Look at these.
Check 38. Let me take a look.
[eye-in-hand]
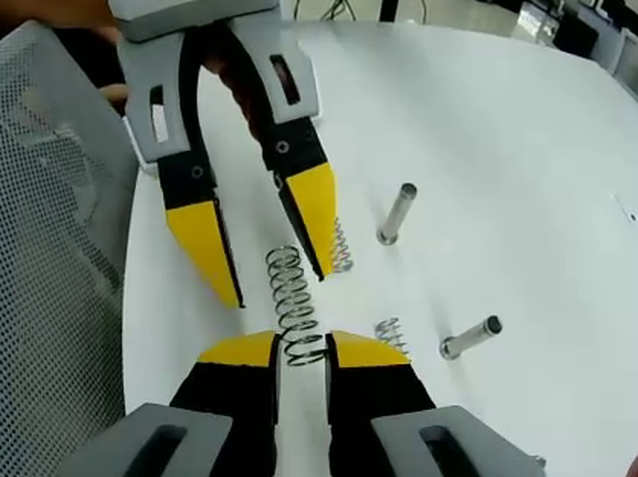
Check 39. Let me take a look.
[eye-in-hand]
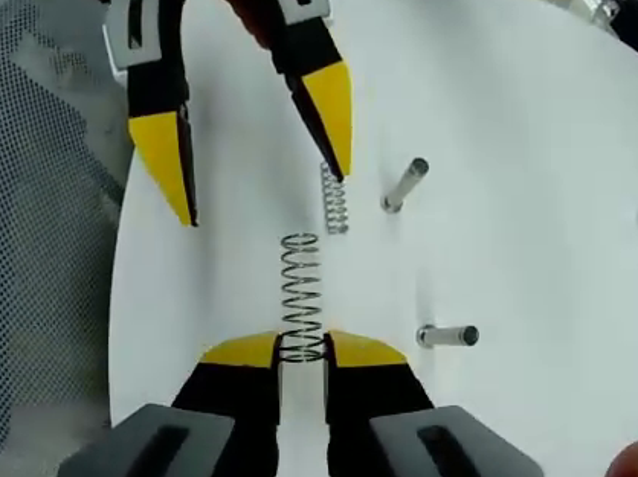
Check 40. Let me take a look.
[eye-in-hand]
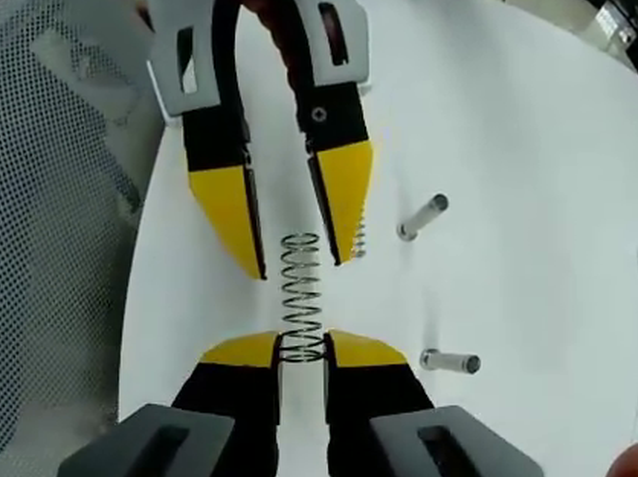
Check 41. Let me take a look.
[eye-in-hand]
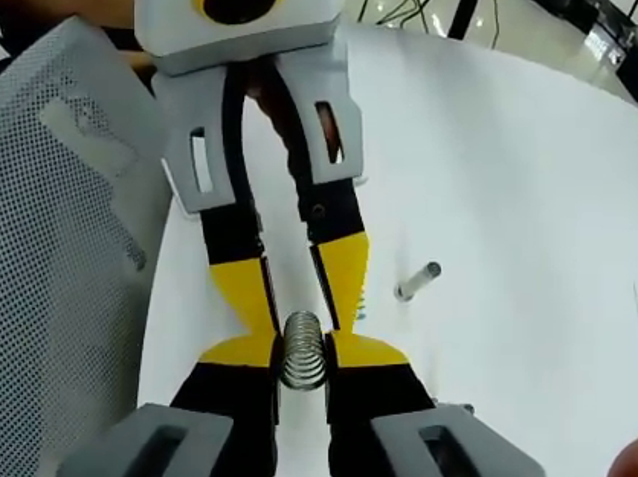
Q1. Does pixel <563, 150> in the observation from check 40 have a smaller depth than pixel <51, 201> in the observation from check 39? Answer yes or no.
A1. no

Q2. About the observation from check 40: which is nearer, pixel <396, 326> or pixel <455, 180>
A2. pixel <396, 326>

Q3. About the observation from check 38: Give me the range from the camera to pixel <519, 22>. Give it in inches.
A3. 131.1 inches

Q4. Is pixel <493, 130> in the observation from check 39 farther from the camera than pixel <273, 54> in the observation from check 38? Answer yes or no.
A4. yes

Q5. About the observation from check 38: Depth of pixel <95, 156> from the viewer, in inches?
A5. 9.3 inches

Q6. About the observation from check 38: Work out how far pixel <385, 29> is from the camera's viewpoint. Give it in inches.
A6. 18.7 inches

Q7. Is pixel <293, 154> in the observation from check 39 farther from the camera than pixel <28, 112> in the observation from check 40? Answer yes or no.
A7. yes

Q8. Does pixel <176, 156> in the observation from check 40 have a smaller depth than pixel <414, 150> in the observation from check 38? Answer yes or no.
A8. yes

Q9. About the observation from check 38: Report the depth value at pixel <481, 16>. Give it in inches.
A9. 119.8 inches

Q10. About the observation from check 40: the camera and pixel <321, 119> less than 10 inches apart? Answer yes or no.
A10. yes

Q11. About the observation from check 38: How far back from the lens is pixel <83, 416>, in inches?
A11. 6.2 inches

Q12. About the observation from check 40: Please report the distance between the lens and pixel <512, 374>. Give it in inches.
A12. 8.5 inches

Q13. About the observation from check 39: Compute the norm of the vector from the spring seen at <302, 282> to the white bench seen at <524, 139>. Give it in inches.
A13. 10.2 inches

